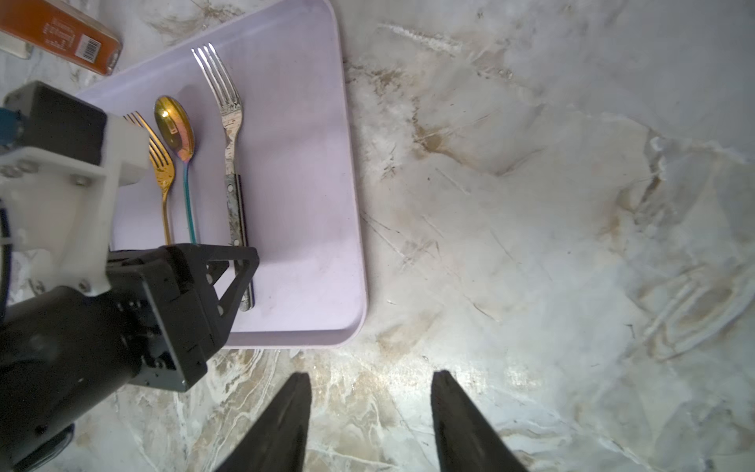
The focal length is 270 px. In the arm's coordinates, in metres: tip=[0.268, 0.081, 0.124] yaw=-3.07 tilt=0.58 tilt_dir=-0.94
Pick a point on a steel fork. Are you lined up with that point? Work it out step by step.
Steel fork: at (210, 64)
Spot straight below the gripper: (421, 309)
Offset right in the picture ≈ -0.199 m
Offset up in the picture ≈ 0.205 m
Picture right, in the arm's axes = (cos(yaw), sin(yaw)) = (cos(-3.07), sin(-3.07)) = (-0.997, -0.072)
Picture up, in the arm's axes = (-sin(yaw), cos(yaw)) = (0.072, -0.997)
Move = offset right × picture right + offset up × picture up = -0.199 × (-0.997, -0.072) + 0.205 × (0.072, -0.997) = (0.213, -0.190) m
Target = tip + move = (0.268, 0.081) + (0.213, -0.190) = (0.481, -0.109) m
Length of the move = √(0.213² + (-0.190)²) = 0.285 m
Lined up (within 0.02 m)? 0.285 ≥ 0.02, so no
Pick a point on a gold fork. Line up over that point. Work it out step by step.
Gold fork: at (161, 159)
Spot straight below the gripper: (421, 309)
Offset right in the picture ≈ -0.257 m
Offset up in the picture ≈ 0.123 m
Picture right, in the arm's axes = (cos(yaw), sin(yaw)) = (cos(-3.07), sin(-3.07)) = (-0.997, -0.072)
Picture up, in the arm's axes = (-sin(yaw), cos(yaw)) = (0.072, -0.997)
Move = offset right × picture right + offset up × picture up = -0.257 × (-0.997, -0.072) + 0.123 × (0.072, -0.997) = (0.265, -0.104) m
Target = tip + move = (0.268, 0.081) + (0.265, -0.104) = (0.533, -0.023) m
Length of the move = √(0.265² + (-0.104)²) = 0.285 m
Lined up before the move (within 0.02 m)? 0.285 ≥ 0.02, so no
